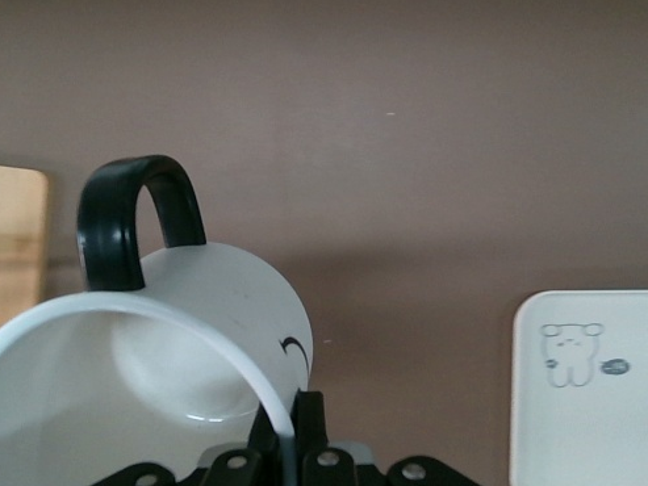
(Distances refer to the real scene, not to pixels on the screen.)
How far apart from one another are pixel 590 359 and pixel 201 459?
46.3 cm

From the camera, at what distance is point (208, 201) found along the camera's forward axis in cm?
46.9

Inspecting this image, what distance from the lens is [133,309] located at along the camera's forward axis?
130 millimetres

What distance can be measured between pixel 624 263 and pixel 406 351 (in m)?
0.22

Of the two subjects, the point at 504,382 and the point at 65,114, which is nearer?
the point at 65,114

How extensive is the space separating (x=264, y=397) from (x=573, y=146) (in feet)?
1.42

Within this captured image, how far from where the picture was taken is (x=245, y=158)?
1.527ft

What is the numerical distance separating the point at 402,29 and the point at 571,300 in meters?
0.30

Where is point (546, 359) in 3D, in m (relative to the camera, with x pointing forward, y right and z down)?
(0.488, 0.213, 0.111)

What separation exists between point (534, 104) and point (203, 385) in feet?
1.29

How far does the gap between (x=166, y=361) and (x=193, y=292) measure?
0.289 ft

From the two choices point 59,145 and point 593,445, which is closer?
point 59,145

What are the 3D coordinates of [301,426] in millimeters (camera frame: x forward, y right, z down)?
(138, -6, 49)

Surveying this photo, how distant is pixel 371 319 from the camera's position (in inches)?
19.02

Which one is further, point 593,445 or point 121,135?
point 593,445

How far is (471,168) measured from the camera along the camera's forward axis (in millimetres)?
470

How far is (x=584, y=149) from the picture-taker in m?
0.47

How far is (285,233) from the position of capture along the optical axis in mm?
473

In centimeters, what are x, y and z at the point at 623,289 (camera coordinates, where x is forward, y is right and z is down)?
(48.3, 28.6, 4.5)

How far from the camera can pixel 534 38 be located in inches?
18.06

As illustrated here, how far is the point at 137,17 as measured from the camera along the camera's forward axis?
1.480 ft
